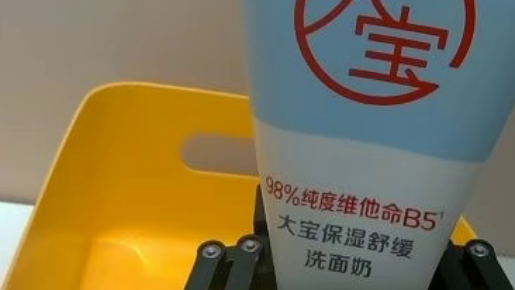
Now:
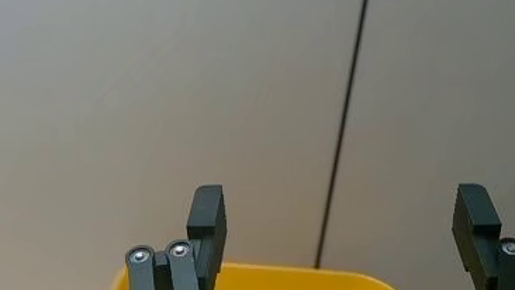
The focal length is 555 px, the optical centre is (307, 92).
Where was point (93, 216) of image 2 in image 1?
[57, 26]
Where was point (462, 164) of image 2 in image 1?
out of view
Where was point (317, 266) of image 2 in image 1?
hidden
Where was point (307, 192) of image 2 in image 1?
hidden
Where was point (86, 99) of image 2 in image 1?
out of view
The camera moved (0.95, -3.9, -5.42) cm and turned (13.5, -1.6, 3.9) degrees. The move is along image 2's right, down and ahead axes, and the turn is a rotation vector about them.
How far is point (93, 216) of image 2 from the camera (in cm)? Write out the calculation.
In image 1: (57, 26)
Lens distortion: small
With the camera's turn undone = (57, 26) rotated by (-13.5, 1.6, -3.9) degrees = (75, 174)
Disparity in y = 174 − 216 = -42 px
Pixels from centre = 174 − 92 = 82 px
Depth = (focal length × move down − pixels from centre × move ahead) ÷ disparity = (555 × (-3.9) − 82 × (-5.42)) ÷ (-42) = (-2164.5 − (-444.44)) ÷ (-42) = -1720.06 ÷ (-42) = 41.0 cm
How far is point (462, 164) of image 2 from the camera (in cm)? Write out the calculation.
In image 1: out of view, so can't triangulate
Depth by eye ≈ 43.4 cm
